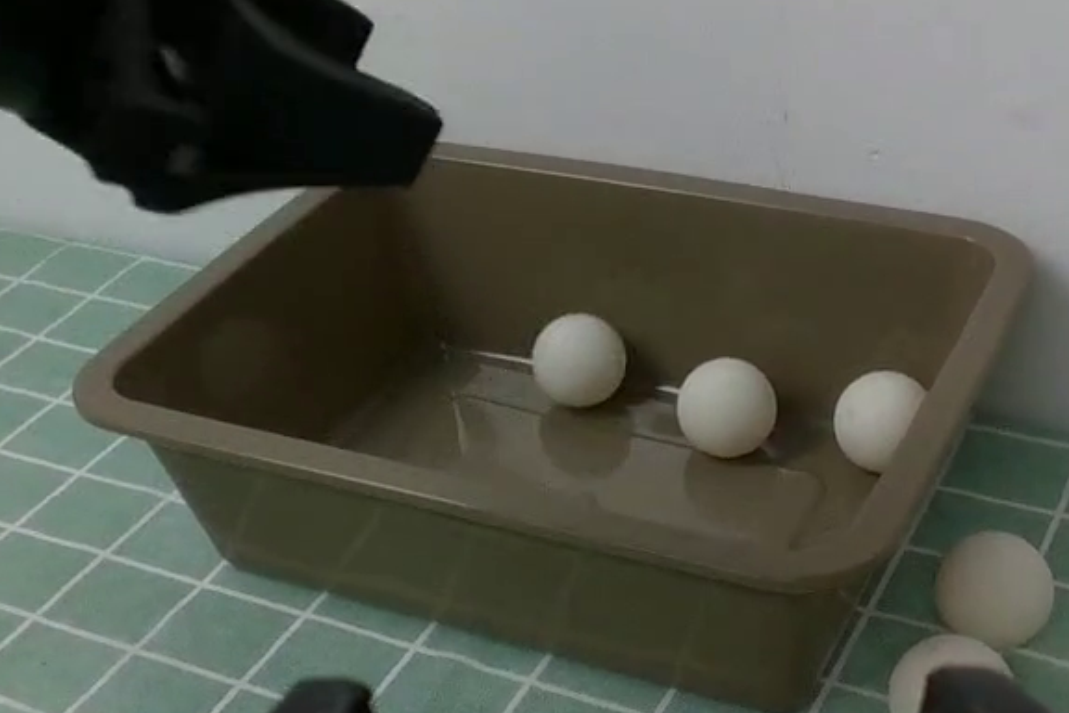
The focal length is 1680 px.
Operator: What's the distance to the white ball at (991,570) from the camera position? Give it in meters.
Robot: 0.573 m or so.
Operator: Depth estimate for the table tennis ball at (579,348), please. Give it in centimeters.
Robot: About 69.9 cm.
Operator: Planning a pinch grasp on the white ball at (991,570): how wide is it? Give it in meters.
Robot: Approximately 0.039 m.
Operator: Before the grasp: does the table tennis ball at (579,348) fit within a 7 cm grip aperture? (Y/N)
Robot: Y.
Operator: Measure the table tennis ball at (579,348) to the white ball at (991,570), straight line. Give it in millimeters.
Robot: Just about 204 mm.
